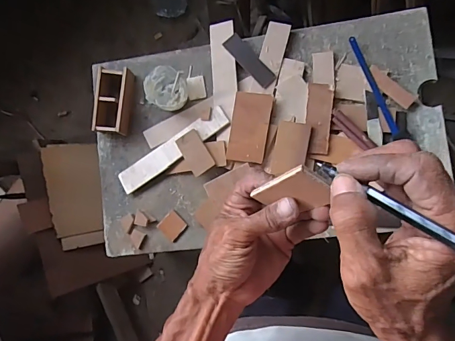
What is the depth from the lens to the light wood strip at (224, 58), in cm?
65.4
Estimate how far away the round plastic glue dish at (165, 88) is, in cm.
64.4
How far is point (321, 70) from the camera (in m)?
0.631
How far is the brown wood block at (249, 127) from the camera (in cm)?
62.6
